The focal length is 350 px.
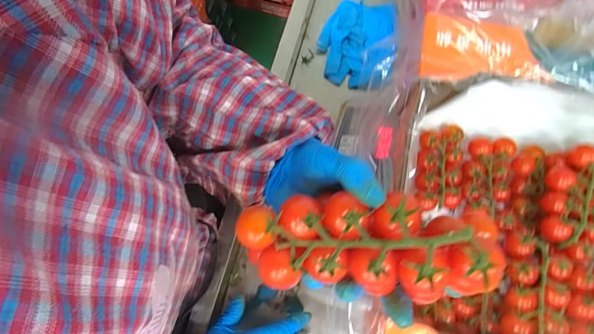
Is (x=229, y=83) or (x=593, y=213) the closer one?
(x=229, y=83)

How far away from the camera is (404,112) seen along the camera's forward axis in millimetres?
365

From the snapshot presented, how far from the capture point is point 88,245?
0.510 feet

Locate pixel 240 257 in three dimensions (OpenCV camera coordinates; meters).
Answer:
(-0.079, 0.127, 0.486)

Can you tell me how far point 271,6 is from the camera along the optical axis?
1472 millimetres

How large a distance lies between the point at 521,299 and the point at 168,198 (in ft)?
1.05

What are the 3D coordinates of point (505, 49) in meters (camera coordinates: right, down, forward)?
(0.206, -0.117, 0.342)

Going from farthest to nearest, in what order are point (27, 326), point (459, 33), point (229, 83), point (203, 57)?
1. point (459, 33)
2. point (203, 57)
3. point (229, 83)
4. point (27, 326)

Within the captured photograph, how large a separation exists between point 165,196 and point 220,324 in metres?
0.23

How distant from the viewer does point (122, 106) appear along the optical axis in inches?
7.23

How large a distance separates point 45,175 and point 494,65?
14.74 inches

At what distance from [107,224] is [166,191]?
0.05m

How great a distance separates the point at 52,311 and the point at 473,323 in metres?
0.34

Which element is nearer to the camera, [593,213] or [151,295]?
[151,295]

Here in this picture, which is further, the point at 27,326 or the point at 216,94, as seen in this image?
the point at 216,94

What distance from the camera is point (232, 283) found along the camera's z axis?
18.66 inches

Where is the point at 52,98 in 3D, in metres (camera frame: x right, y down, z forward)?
(-0.112, -0.031, 0.158)

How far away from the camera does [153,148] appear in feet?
0.70

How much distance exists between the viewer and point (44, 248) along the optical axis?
137 mm

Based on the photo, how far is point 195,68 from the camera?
300 millimetres

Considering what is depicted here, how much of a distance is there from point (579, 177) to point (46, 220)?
1.449 ft

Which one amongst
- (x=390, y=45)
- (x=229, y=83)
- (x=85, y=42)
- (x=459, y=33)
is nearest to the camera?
(x=85, y=42)

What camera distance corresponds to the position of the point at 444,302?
13.02 inches
